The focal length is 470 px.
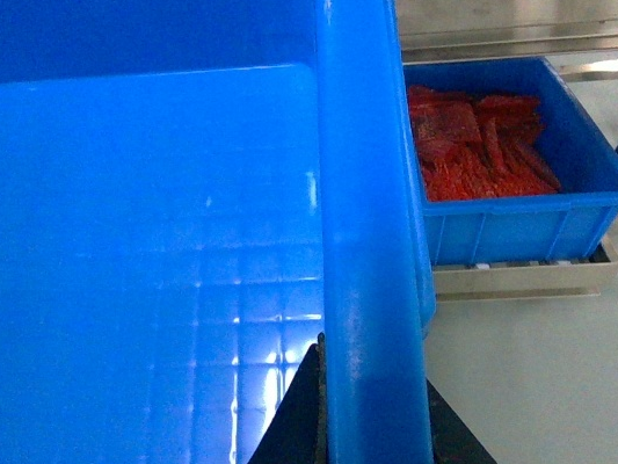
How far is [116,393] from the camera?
0.754 feet

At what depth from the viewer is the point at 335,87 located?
9.4 centimetres

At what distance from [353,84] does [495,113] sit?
965 mm

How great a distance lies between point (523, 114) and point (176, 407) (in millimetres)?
946

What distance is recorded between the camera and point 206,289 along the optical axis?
0.815 ft

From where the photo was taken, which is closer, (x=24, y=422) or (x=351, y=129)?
(x=351, y=129)

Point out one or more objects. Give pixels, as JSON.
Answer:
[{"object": "blue tray", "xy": [518, 204]}]

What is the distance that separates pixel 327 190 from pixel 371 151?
0.012m

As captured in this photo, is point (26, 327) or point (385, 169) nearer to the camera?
point (385, 169)

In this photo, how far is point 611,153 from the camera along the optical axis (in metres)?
0.797

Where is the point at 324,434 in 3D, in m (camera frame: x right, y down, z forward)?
(0.002, 0.031, 0.071)

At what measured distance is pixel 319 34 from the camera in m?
0.102

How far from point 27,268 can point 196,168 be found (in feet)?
0.363

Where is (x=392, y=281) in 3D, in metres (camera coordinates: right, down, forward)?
(0.014, 0.008, 0.078)

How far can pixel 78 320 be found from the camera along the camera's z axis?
9.69 inches

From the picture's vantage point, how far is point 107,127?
0.962 ft

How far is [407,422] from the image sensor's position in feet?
0.224
